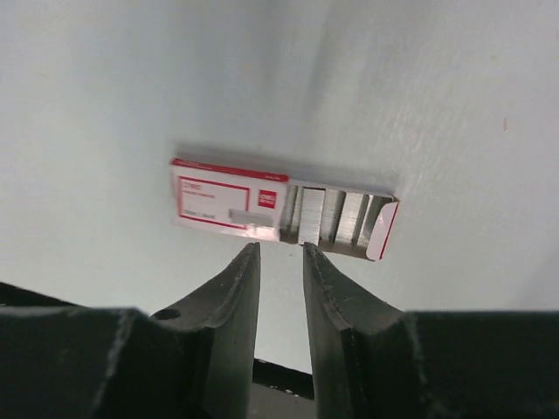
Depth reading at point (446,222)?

19.3 cm

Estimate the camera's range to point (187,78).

18.0 cm

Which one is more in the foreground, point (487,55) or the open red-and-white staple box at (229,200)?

point (487,55)

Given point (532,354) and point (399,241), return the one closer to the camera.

point (532,354)

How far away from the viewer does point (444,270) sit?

20.6 cm

